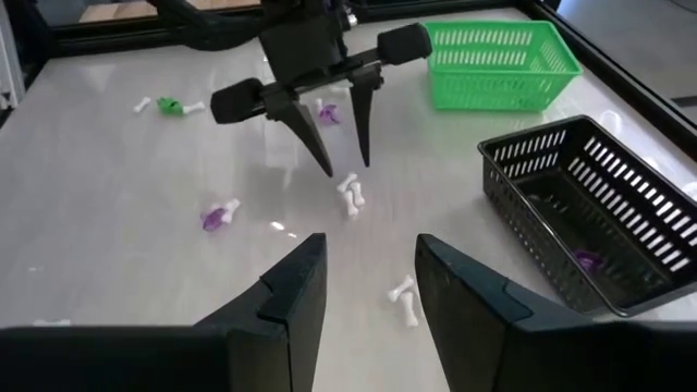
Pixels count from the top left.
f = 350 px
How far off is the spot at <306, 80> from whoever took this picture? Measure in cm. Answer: about 28.1 centimetres
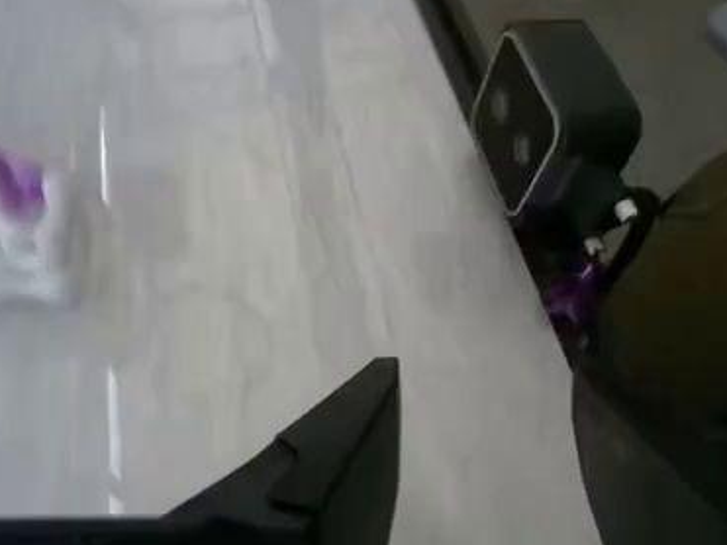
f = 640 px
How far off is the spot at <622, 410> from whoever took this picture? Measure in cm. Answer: about 8.1 centimetres
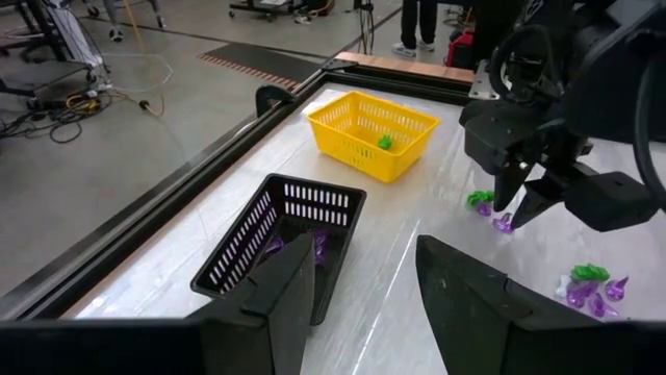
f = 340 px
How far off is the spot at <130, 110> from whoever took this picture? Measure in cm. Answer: about 242.7 centimetres
